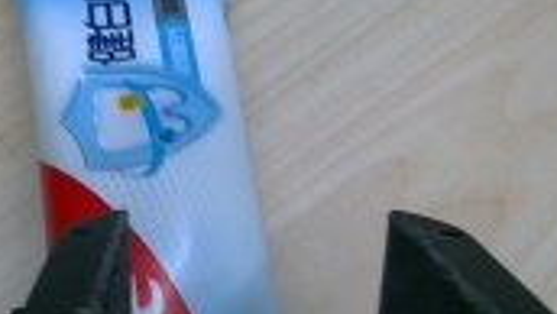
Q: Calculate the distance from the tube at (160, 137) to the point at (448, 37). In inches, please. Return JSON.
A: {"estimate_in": 3.4}
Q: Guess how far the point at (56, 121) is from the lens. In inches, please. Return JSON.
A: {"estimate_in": 5.6}
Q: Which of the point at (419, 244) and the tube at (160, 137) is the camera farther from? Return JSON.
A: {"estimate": "tube at (160, 137)"}
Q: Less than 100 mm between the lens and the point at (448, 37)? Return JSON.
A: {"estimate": false}
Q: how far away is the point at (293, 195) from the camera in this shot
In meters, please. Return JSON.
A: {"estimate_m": 0.164}
